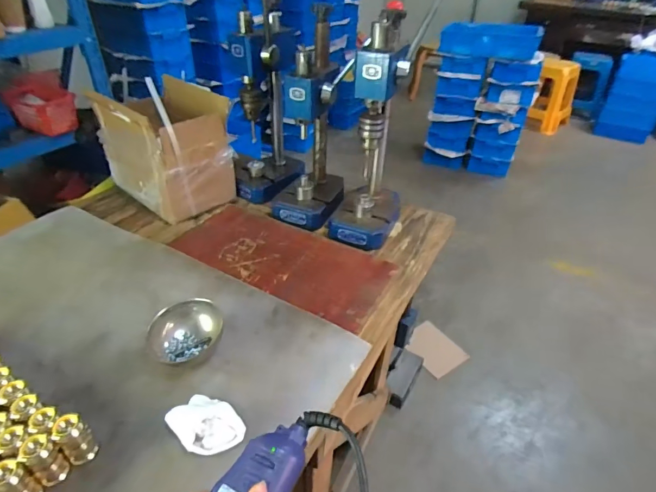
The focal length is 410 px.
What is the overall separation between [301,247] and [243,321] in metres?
0.213

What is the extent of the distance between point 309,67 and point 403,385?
89.9 centimetres

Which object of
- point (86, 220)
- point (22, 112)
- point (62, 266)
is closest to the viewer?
point (62, 266)

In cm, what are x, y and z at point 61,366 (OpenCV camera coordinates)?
(-38.0, 17.3, 59.2)

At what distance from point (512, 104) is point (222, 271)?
6.002 feet

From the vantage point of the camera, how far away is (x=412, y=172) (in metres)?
2.435

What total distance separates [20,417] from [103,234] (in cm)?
40.5

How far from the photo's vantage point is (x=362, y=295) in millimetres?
799

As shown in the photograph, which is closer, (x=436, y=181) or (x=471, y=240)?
(x=471, y=240)

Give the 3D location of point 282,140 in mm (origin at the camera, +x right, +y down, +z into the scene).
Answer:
(-115, -266, 1038)

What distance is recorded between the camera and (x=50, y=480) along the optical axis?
0.462 metres

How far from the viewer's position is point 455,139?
89.23 inches

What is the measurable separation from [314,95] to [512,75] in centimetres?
161.7

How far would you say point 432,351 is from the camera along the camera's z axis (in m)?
1.298

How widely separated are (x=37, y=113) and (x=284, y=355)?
1.136 meters

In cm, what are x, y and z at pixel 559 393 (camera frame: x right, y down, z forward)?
(71.1, 45.4, 126.1)

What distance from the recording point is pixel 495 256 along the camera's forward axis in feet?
5.654

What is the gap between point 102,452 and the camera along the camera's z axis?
1.650ft

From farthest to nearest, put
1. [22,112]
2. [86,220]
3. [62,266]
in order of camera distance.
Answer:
[22,112]
[86,220]
[62,266]

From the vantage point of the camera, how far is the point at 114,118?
0.906m

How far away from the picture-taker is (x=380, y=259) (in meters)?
0.813

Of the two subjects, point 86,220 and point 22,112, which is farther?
point 22,112

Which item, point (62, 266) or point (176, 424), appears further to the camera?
point (62, 266)
